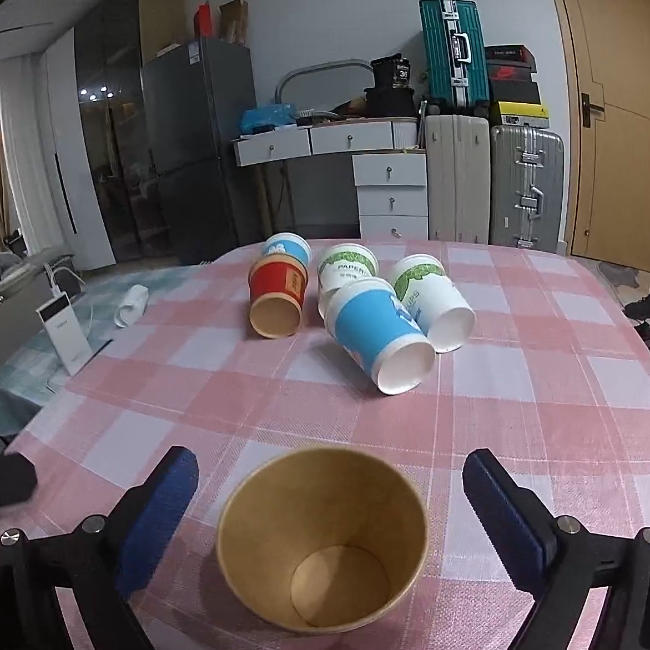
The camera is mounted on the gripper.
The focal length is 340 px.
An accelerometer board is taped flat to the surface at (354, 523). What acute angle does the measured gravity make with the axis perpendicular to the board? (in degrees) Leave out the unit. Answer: 88
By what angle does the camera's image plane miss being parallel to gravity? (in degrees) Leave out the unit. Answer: 30
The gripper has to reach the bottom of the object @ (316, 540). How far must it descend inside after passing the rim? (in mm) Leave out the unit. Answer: 81
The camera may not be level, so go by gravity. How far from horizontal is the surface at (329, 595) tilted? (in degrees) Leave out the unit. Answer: 2
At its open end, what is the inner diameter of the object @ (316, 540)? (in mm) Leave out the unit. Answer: 67
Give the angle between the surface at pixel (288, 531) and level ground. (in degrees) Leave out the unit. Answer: 87
